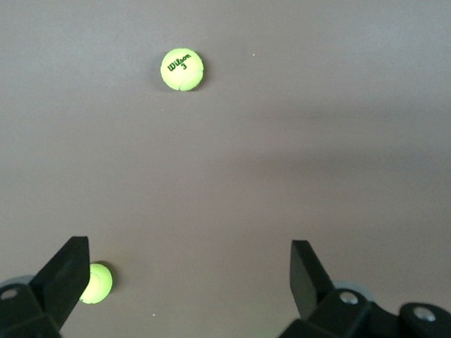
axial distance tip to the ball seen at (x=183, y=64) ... 38.0 cm
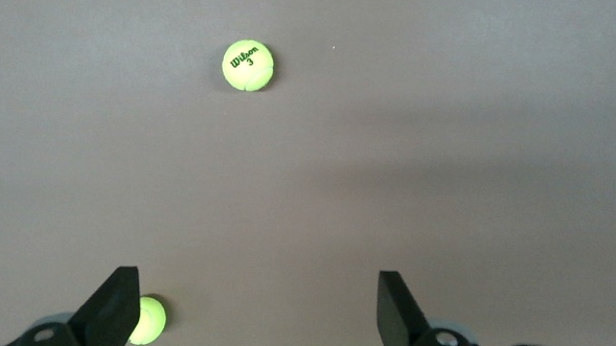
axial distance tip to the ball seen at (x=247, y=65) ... 37.3 cm
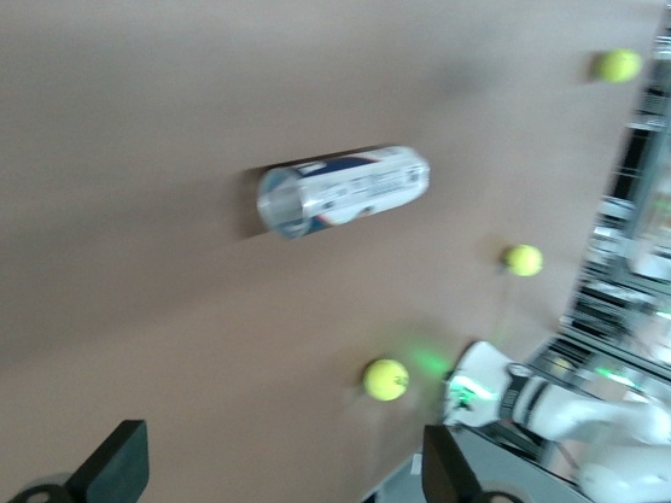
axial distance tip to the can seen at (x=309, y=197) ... 31.3 cm
